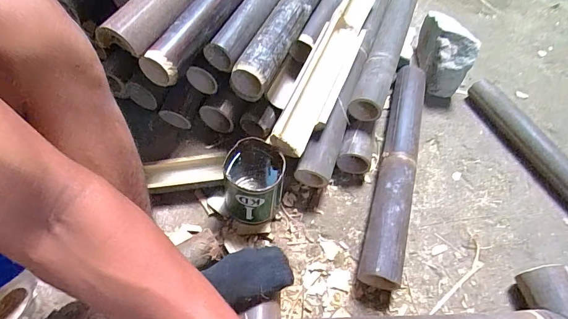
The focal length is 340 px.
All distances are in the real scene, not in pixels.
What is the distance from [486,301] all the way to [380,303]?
169 mm

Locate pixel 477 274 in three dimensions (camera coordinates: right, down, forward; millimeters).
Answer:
(324, 193, 577)

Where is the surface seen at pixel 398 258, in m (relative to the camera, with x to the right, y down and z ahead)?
(0.175, 0.151, 0.528)

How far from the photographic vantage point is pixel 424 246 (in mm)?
601

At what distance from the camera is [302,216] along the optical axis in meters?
0.632

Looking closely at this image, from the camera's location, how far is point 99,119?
0.323 metres

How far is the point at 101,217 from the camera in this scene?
269 mm

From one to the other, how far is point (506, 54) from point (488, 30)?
0.302 feet

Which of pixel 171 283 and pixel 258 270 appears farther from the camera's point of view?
pixel 258 270

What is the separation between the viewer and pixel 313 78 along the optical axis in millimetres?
636

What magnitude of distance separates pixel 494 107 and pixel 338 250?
469 millimetres

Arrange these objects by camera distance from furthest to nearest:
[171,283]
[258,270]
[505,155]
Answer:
[505,155], [258,270], [171,283]

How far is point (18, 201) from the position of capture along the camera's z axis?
22.5cm

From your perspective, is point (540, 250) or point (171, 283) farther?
point (540, 250)

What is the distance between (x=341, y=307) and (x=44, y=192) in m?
0.453

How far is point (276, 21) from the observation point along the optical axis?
24.77 inches

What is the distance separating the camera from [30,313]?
52.2 centimetres

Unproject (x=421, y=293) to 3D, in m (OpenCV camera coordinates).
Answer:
(0.223, 0.217, 0.558)

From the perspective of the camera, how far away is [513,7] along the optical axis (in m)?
0.960

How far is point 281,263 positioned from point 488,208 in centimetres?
41.8

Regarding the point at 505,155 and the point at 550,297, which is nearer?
the point at 550,297

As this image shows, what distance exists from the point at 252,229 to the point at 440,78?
511 mm

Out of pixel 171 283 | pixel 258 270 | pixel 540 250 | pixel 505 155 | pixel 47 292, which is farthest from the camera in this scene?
pixel 505 155
